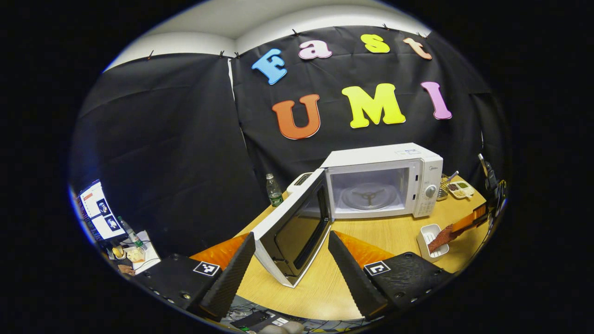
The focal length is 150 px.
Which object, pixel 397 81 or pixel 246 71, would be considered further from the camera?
pixel 246 71

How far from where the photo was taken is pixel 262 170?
0.974m

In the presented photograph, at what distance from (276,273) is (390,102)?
3.153ft

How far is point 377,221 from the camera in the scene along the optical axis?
425 mm

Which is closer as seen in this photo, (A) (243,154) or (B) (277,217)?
(B) (277,217)

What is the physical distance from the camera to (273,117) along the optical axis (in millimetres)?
868

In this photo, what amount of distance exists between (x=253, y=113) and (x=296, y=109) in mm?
295

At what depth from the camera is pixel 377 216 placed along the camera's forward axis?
1.399 feet

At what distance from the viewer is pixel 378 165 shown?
0.376 m

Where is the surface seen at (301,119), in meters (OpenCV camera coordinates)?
(0.032, -0.324, 0.821)

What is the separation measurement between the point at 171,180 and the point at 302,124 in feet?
2.803

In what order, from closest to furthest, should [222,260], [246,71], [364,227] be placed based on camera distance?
[222,260] < [364,227] < [246,71]

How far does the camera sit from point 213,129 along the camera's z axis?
77.5 cm

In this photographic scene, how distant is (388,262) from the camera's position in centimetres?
6.4

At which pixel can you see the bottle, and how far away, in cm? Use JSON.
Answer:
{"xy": [273, 189], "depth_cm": 58.4}

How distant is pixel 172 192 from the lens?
2.024 feet

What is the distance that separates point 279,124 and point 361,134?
492mm

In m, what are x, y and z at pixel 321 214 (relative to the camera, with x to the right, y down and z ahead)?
(0.081, 0.163, 0.445)
